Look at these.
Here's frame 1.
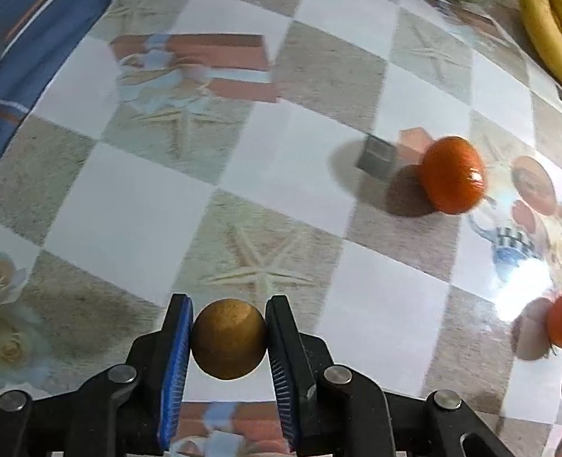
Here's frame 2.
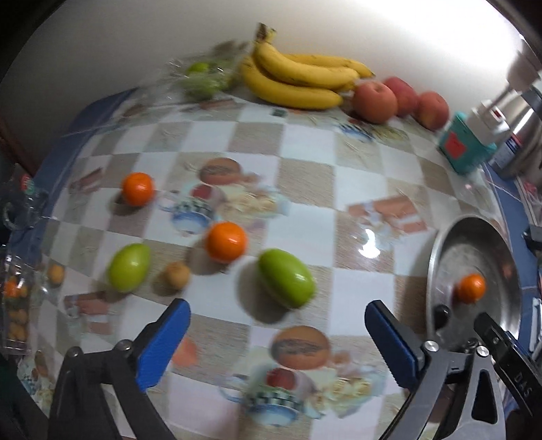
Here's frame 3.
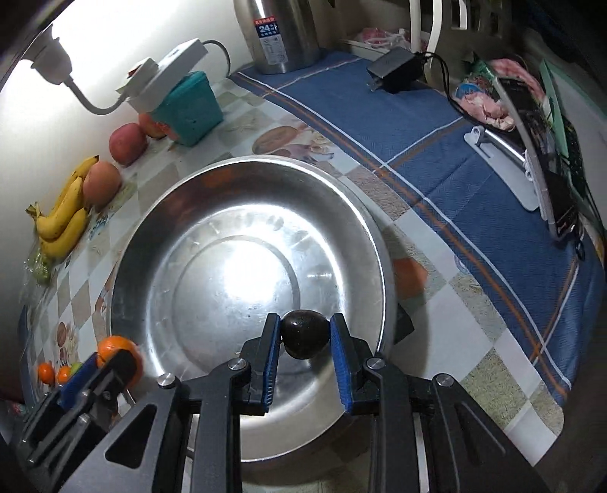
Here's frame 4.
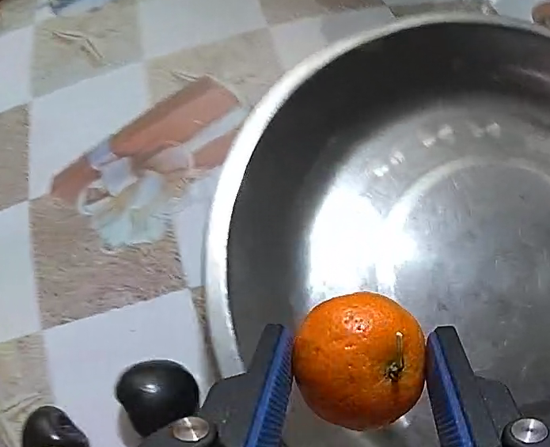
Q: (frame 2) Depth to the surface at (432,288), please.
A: The surface at (432,288) sits about 5.6 inches away.
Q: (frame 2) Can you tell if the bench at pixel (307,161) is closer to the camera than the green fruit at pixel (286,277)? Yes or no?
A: No.
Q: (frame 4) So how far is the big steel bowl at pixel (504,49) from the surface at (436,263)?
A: ~4.3 inches
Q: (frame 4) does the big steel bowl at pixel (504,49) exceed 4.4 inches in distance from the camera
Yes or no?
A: Yes.
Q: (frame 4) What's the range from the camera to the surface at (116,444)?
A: Roughly 6.3 inches from the viewpoint.
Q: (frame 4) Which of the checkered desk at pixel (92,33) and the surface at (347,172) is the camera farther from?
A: That's the checkered desk at pixel (92,33).
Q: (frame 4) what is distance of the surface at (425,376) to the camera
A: That's 4.4 inches.
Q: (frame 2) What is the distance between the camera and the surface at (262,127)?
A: Maybe 10.4 inches.
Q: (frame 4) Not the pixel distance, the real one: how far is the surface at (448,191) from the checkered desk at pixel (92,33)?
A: Best guess: 8.0 inches.
